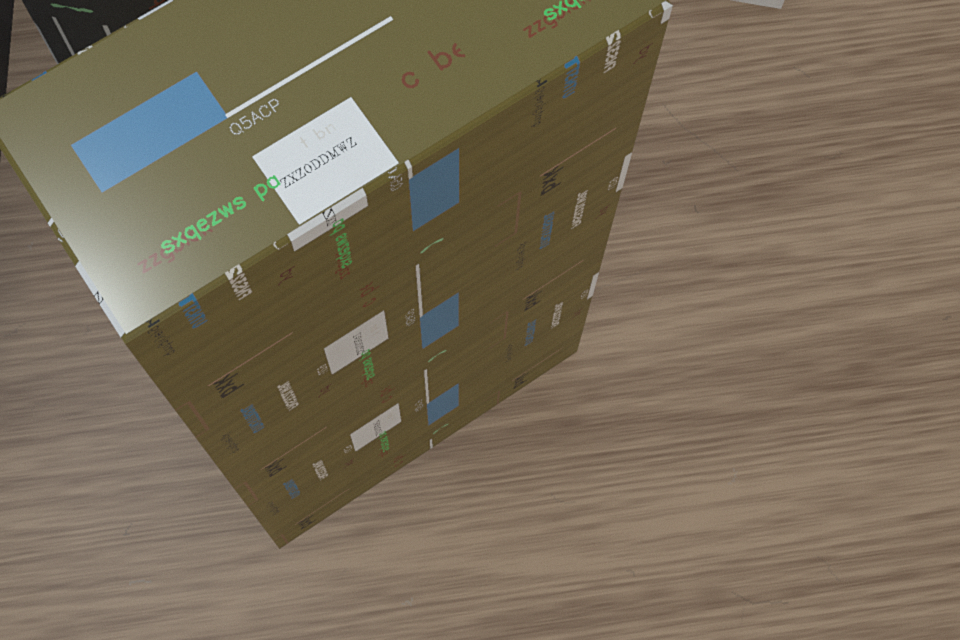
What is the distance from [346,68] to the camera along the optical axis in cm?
19.4

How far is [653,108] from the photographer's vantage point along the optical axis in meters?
0.379

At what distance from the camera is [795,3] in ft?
1.277

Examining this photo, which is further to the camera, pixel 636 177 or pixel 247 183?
pixel 636 177

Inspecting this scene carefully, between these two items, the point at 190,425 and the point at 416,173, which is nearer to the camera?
the point at 416,173

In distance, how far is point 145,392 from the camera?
354mm

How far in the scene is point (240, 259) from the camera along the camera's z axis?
0.186 meters

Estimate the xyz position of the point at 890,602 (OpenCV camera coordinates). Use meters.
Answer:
(0.096, 0.066, 0.341)

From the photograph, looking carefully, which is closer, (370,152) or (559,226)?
(370,152)

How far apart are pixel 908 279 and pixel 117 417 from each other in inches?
7.84

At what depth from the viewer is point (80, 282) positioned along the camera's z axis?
362 millimetres

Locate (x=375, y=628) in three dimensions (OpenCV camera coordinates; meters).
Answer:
(-0.024, 0.072, 0.337)

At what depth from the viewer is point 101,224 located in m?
0.187

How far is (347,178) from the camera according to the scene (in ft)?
0.621

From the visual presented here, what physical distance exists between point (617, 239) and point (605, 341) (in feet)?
0.089

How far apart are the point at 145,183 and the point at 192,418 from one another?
1.88 inches

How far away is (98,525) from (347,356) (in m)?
0.127
